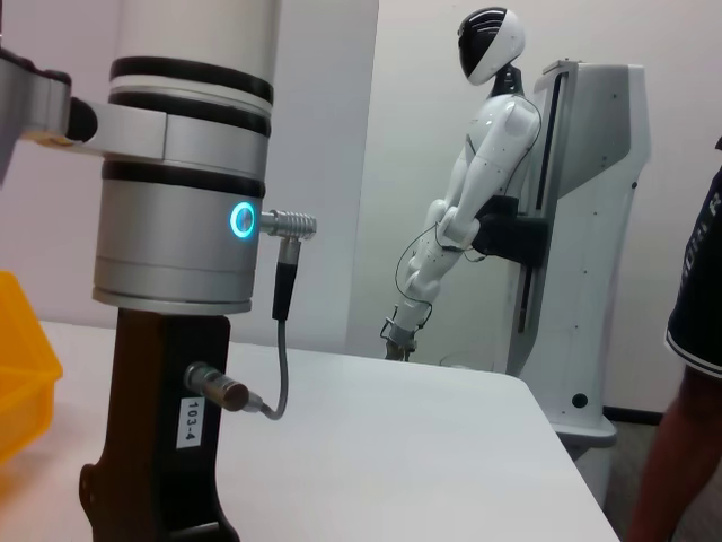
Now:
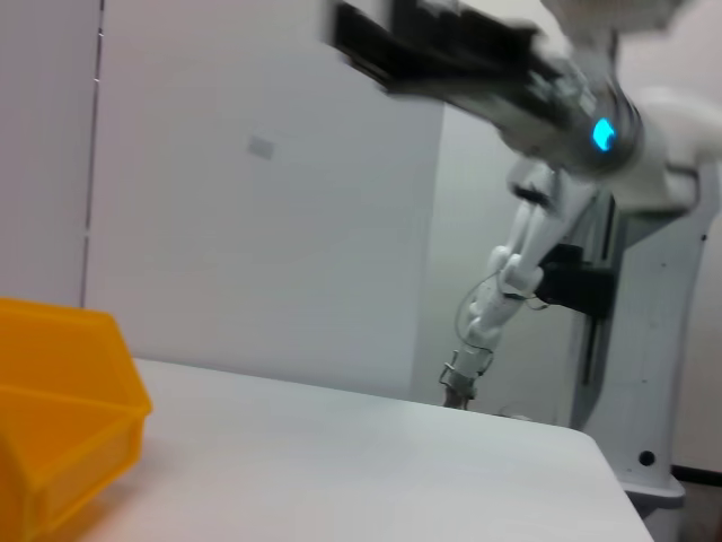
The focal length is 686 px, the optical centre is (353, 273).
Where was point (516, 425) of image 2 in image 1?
[452, 373]
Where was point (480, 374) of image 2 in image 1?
[420, 327]
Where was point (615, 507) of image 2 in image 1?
[549, 450]
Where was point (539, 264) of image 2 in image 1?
[476, 216]
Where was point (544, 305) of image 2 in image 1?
[481, 256]
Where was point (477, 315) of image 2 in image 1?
[416, 269]
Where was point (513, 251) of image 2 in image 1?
[451, 204]
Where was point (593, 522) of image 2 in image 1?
[528, 465]
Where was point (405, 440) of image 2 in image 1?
[341, 394]
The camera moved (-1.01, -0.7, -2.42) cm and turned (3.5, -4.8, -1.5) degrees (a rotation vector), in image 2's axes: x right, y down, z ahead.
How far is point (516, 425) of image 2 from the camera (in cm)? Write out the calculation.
In image 1: (452, 373)
Lens distortion: small
With the camera's turn undone = (452, 373) rotated by (-3.5, 4.8, 1.5) degrees = (510, 422)
Disparity in x = 510 − 516 = -6 px, too small to triangulate
Depth ≈ 72.9 cm
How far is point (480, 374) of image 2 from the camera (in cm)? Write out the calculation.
In image 1: (420, 327)
Lens distortion: small
With the camera's turn undone = (420, 327) rotated by (-3.5, 4.8, 1.5) degrees = (477, 373)
Disparity in x = 477 − 480 = -3 px, too small to triangulate
Depth ≈ 206.8 cm
